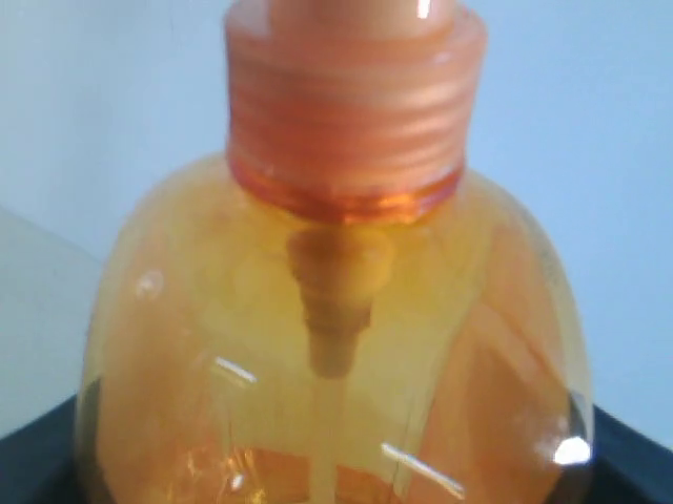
the surface at 69,341 distance to camera:
48.5 cm.
distance the surface at 501,156 to the surface at 671,175:
12.4 cm.
the surface at 501,156 camera range:
42.5 cm.
the surface at 671,175 depth value:
39.7 cm.
distance from camera to the surface at 27,207:
45.2 cm.
straight-line distance the surface at 27,207 to the surface at 69,341:
12.9 cm.
lens-to-surface at 45,390 distance:
43.5 cm.
